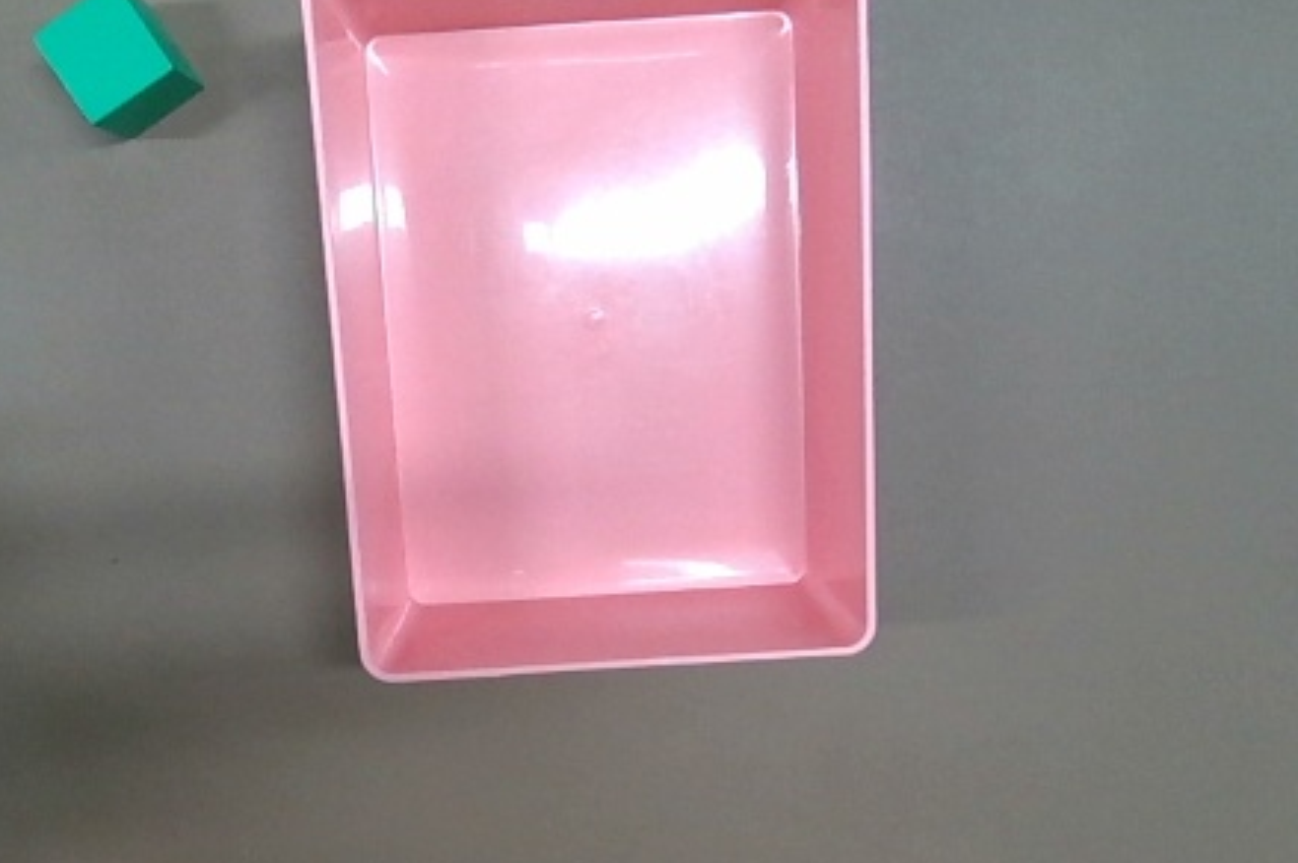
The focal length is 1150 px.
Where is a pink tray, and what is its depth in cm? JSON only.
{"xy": [607, 297], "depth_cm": 60.2}
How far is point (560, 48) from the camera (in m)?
0.580
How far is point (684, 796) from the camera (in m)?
0.653
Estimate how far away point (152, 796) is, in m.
0.655
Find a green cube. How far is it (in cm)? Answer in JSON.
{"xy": [116, 57], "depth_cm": 53.6}
